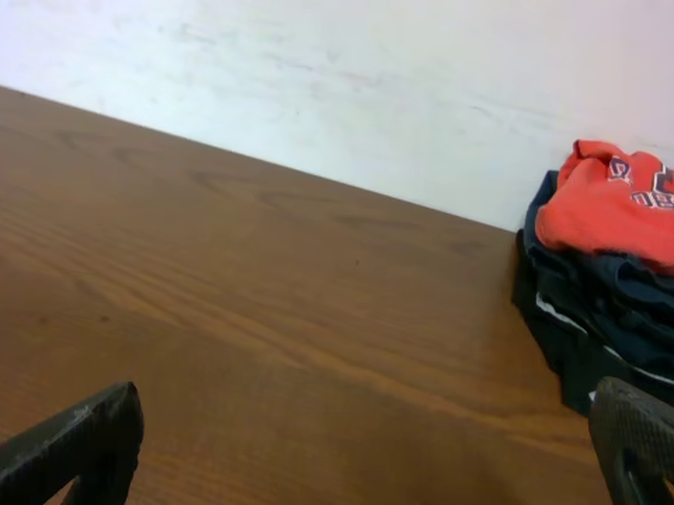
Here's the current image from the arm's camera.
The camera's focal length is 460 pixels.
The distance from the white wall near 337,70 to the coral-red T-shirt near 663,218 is 15.6 inches.
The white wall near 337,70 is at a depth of 22.5 inches.
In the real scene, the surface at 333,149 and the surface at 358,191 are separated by 2.6 inches, point to point.
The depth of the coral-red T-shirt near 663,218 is 14.2 inches.
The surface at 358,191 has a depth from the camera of 24.6 inches.
